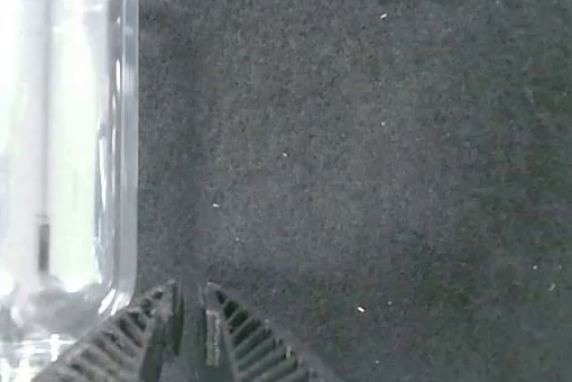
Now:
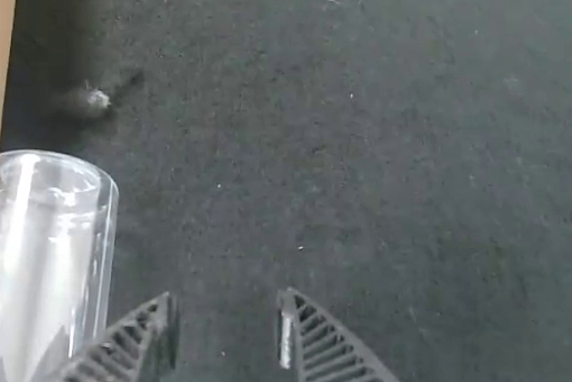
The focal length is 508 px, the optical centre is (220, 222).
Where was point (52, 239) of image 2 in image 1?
[57, 30]
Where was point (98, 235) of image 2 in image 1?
[117, 21]
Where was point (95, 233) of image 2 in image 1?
[114, 18]
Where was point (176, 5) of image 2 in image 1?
out of view
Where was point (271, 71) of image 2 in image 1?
out of view
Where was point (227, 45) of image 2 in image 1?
out of view
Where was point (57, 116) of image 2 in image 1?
out of view
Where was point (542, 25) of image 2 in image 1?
out of view
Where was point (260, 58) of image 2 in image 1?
out of view
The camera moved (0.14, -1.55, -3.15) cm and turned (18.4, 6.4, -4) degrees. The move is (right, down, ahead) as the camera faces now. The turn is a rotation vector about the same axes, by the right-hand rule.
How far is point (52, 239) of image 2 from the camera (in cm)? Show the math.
Same point in image 1: (57, 30)
Lens distortion: small
With the camera's turn undone = (57, 30) rotated by (-18.4, -6.4, 4) degrees = (13, 185)
Shift in y = 185 - 239 = -54 px
Pixels from centre = 185 - 222 = -37 px
Depth = (focal length · move down - pixels from centre · move ahead) / shift = (508 · (-1.55) - (-37) · (-3.15)) / (-54) = (-787.4 - 116.55) / (-54) = -903.95 / (-54) = 16.7 cm
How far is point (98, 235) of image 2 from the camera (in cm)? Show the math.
Same point in image 1: (117, 21)
Lens distortion: small
With the camera's turn undone = (117, 21) rotated by (-18.4, -6.4, 4) degrees = (74, 183)
Shift in y = 183 - 235 = -52 px
Pixels from centre = 183 - 222 = -39 px
Depth = (focal length · move down - pixels from centre · move ahead) / shift = (508 · (-1.55) - (-39) · (-3.15)) / (-52) = (-787.4 - 122.85) / (-52) = -910.25 / (-52) = 17.5 cm
